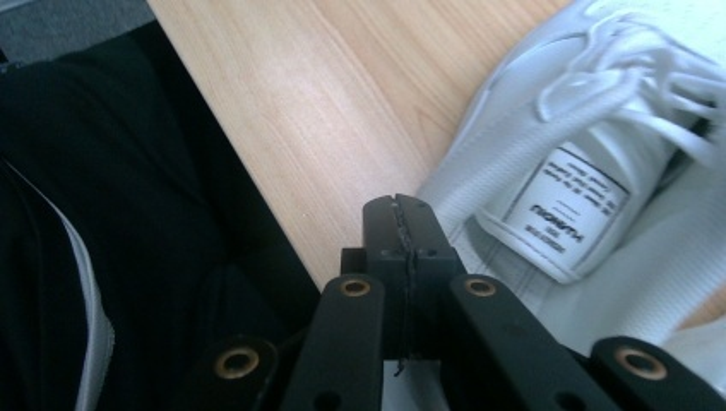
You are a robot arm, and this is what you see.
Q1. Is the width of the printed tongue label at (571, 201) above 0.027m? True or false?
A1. true

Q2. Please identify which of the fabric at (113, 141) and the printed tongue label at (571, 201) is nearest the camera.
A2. the printed tongue label

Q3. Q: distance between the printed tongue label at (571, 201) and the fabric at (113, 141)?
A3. around 289mm

